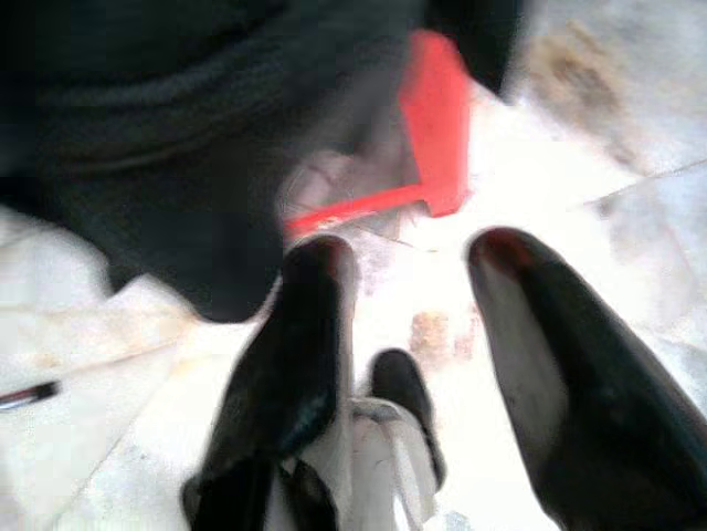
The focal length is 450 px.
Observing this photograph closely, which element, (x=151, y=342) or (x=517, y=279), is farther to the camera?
(x=151, y=342)

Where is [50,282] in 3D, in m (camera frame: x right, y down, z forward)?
(-0.491, 0.032, 0.717)

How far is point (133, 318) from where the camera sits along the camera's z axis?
0.689 meters

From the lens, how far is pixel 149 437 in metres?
0.663

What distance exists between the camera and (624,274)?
0.610 meters

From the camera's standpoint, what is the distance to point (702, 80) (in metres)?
0.629

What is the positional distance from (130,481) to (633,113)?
0.908 m

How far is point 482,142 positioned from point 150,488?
0.703 metres

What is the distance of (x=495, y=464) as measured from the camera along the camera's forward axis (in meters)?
0.596

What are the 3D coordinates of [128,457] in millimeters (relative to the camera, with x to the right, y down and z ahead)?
(-337, 290, 664)

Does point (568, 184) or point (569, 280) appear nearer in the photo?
point (569, 280)

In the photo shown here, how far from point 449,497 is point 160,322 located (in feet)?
1.592

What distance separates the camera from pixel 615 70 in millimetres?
645

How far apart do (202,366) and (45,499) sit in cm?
31.6

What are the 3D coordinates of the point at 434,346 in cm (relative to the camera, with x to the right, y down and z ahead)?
(11.2, 11.7, 62.4)

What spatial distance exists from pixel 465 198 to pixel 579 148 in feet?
0.581

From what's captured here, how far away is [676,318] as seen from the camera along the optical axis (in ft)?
1.960

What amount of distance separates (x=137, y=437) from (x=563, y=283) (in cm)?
74.0

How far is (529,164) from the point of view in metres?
0.640

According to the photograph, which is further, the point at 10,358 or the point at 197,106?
the point at 10,358

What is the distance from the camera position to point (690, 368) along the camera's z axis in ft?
1.932
